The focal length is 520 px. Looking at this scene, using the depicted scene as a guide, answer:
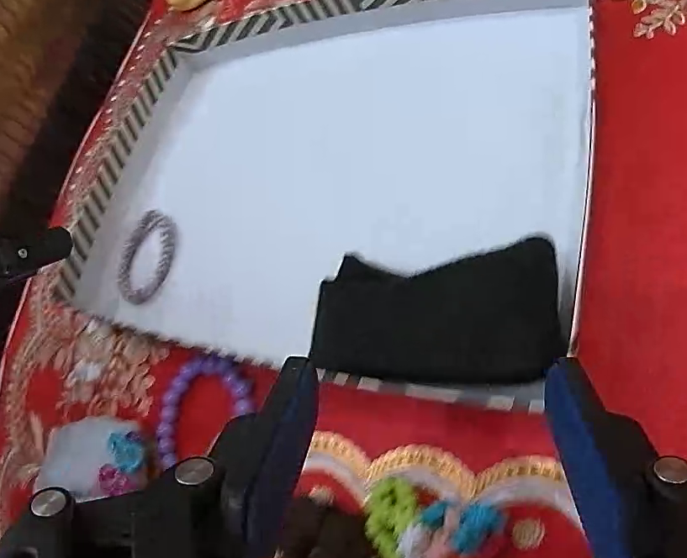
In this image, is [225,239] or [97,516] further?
[225,239]

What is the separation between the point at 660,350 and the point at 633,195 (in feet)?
0.227

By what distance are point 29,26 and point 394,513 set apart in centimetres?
66.3

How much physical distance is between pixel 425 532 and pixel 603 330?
0.102 metres

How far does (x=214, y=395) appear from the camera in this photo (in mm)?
266

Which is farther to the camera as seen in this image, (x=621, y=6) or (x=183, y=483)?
(x=621, y=6)

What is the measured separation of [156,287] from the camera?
320 mm

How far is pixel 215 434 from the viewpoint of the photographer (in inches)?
10.11

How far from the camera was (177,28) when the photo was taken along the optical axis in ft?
1.572

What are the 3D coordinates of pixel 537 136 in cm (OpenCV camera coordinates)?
(9.0, -6.7, 22.5)

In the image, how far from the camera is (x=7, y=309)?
518mm

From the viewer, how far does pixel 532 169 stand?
22.0cm

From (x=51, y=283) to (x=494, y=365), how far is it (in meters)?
0.395

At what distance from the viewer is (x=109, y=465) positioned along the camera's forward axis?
9.73 inches

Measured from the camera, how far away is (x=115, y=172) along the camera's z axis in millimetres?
363

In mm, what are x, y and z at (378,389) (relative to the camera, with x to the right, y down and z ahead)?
(12, 39, 181)

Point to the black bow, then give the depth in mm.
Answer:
(440, 323), 182 mm

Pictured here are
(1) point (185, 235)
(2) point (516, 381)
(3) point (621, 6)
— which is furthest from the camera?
(1) point (185, 235)
